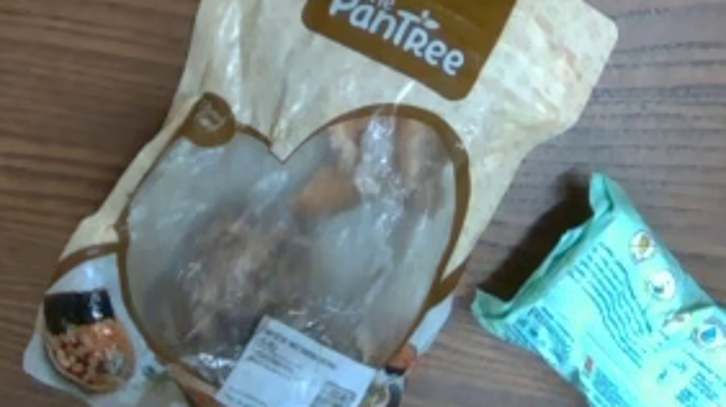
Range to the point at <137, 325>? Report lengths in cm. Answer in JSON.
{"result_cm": 31.4}
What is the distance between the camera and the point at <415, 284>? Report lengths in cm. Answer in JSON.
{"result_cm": 32.5}
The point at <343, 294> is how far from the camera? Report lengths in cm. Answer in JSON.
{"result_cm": 31.6}
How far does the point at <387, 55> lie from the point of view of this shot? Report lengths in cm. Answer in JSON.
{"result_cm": 30.2}
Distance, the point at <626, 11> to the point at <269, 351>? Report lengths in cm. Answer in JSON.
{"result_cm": 19.2}
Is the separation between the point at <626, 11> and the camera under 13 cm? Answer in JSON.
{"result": false}
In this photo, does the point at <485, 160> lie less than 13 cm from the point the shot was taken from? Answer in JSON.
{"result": false}
